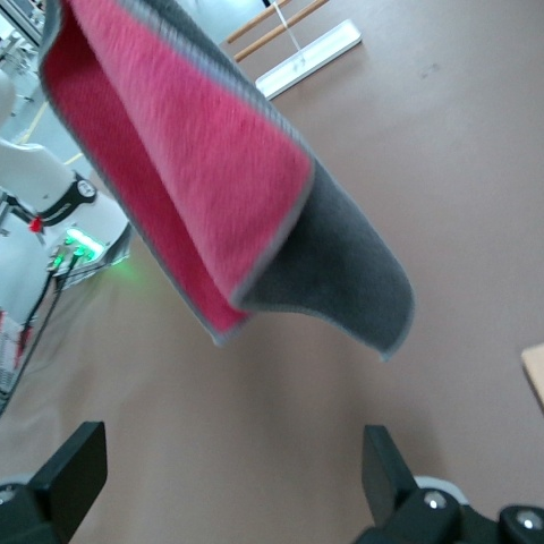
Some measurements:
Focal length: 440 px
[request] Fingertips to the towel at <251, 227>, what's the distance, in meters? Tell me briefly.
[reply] Straight-line range from the fingertips to the towel at <251, 227>: 0.077 m.
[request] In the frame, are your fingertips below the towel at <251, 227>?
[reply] Yes.
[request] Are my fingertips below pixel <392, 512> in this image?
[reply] No.
